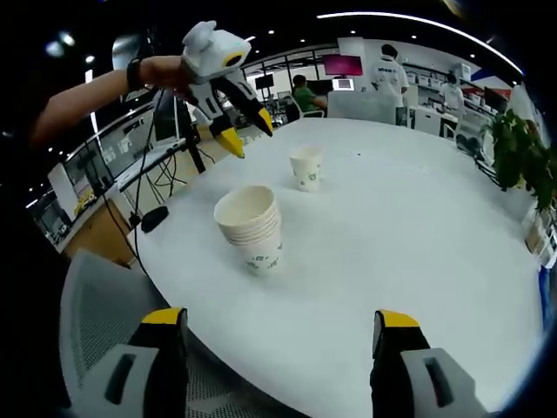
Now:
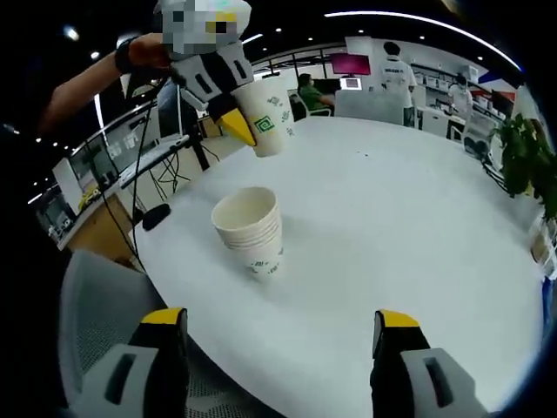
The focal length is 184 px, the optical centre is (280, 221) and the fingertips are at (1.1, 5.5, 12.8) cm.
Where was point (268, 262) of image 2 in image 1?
[268, 257]
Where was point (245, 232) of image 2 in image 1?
[247, 227]
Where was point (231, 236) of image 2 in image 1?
[233, 231]
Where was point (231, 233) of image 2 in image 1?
[233, 228]
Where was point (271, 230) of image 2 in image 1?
[271, 225]
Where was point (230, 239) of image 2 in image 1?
[232, 234]
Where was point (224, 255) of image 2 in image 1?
[224, 252]
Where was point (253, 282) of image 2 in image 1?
[254, 278]
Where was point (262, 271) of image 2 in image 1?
[262, 265]
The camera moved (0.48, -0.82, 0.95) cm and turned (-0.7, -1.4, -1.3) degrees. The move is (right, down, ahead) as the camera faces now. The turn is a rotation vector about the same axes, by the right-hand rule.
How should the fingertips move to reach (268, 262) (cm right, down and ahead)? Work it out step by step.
Match in image 1: (268, 257)
Lens distortion: small
Without the rotation = (268, 257) rotated by (0.7, 1.4, 1.3) degrees = (272, 254)
Shift in y = 254 − 262 = -8 px, too small to triangulate
Depth by eye ≈ 21.3 cm
Right of the camera ≈ -1.4 cm
Down from the camera ≈ 4.9 cm
From the fingertips = (right, down, depth) − fingertips = (-1.4, 4.9, 21.3) − (1.1, 5.5, 12.8) = (-2.5, -0.6, 8.5) cm
Would closing now pinch that exact spot? no
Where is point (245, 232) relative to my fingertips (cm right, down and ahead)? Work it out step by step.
Match in image 1: (247, 227)
Lens distortion: small
Without the rotation = (247, 227) rotated by (0.7, 1.4, 1.3) degrees = (252, 224)
Shift in y = 224 − 232 = -8 px, too small to triangulate
Depth by eye ≈ 17.2 cm
Right of the camera = (x − centre x) × depth ÷ focal length = (245 − 280) × 17.2 ÷ 184 = -3.3 cm
Down from the camera = (y − centre y) × depth ÷ focal length = (232 − 221) × 17.2 ÷ 184 = 1.0 cm
From the fingertips = (right, down, depth) − fingertips = (-3.3, 1.0, 17.2) − (1.1, 5.5, 12.8) = (-4.4, -4.5, 4.4) cm
Would closing now pinch that exact spot? no
